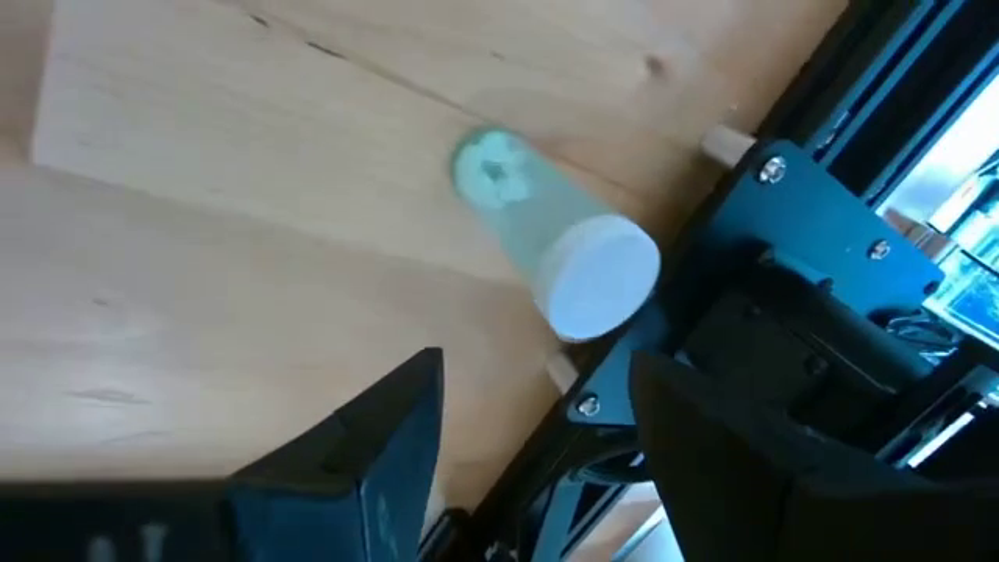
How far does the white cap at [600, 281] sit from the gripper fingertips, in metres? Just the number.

0.022

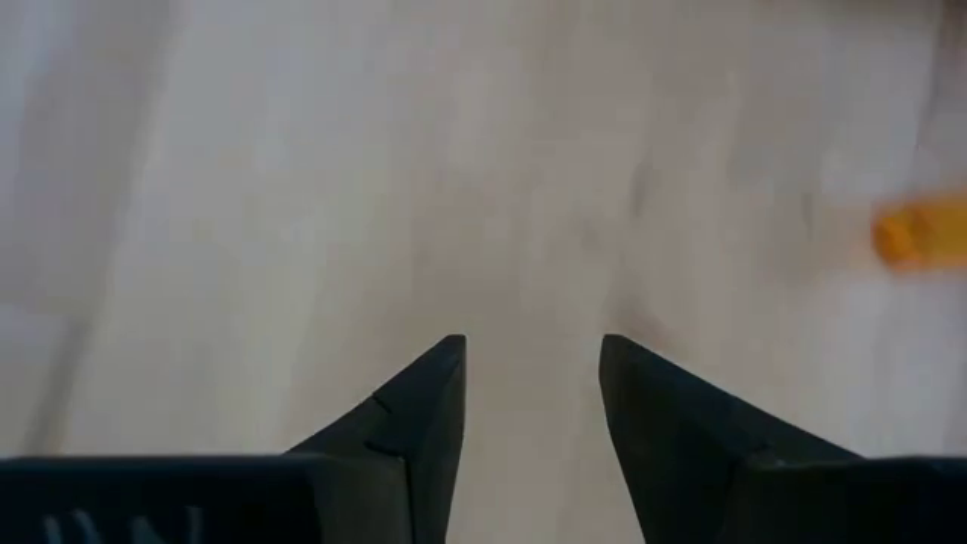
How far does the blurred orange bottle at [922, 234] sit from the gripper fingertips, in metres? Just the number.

0.230

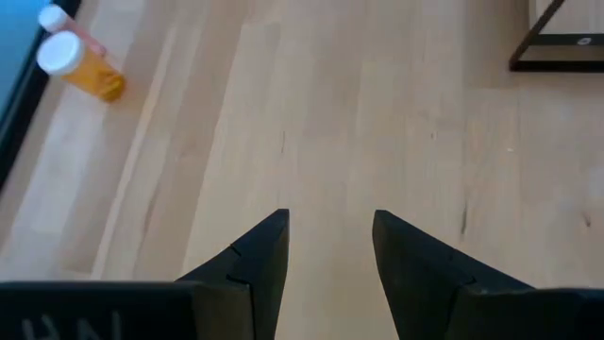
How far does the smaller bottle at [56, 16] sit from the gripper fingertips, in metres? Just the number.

0.385

